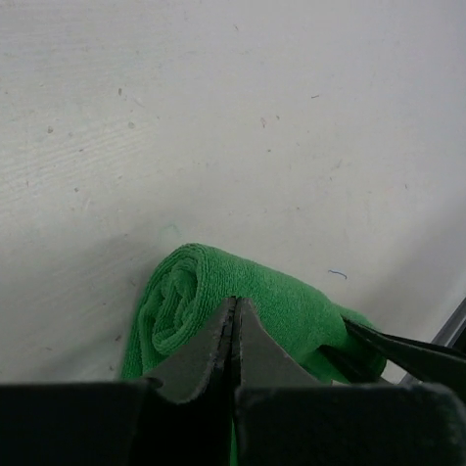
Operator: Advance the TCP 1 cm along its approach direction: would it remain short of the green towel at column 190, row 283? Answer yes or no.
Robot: Yes
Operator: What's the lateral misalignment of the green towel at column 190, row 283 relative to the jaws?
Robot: 2.4 cm left
